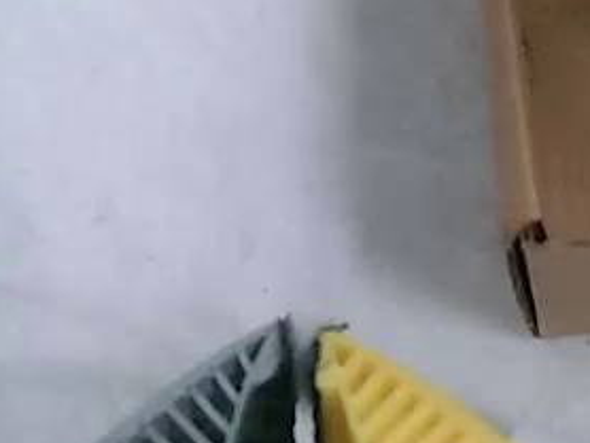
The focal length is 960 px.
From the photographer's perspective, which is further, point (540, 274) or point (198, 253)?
point (198, 253)

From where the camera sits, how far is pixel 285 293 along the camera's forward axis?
0.18m

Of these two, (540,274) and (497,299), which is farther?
(497,299)

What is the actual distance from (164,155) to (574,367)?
0.309 ft

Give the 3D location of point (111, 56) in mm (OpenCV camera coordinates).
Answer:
(-41, -37, 217)

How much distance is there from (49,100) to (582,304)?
0.422 feet

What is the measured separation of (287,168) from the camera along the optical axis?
0.19 metres

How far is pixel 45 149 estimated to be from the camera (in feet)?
0.70

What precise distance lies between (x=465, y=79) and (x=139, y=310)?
0.260 feet

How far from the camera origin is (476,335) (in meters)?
0.17

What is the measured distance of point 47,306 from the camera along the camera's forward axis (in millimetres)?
197

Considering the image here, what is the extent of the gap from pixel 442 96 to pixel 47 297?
8.9 centimetres

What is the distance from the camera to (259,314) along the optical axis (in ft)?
0.60

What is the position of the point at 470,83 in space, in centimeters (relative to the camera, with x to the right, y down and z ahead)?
(3.5, -2.8, 18.9)

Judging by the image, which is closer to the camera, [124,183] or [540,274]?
[540,274]

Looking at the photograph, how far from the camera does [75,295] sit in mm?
196

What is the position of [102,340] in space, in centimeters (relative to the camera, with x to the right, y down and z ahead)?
(-3.7, 2.3, 19.0)

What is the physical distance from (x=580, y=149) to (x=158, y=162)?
0.283 feet

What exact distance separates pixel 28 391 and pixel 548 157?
109 millimetres

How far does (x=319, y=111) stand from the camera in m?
0.20

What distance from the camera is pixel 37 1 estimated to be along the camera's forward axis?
0.23 meters
